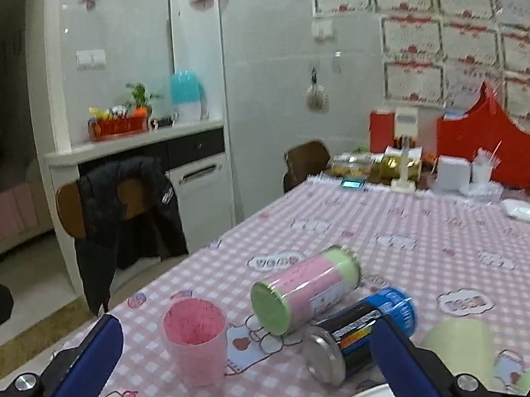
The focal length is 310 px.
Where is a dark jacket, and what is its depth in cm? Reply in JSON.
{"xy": [125, 215], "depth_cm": 103.9}
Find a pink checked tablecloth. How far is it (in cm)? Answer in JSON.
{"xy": [474, 256], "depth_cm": 45.2}
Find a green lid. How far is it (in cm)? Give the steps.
Location: (273, 309)
Opposite edges: (254, 284), (286, 331)
Apparent size = √((286 − 254)² + (331 − 284)²) = 57 px
Physical size ≈ 6.4 cm
Depth = focal length × physical size / apparent size = 310 × 6.4 / 57 = 34.8 cm
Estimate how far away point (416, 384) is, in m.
0.07
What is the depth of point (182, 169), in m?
1.44
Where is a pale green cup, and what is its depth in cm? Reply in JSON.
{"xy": [461, 349], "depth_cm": 19.8}
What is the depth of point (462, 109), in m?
0.98
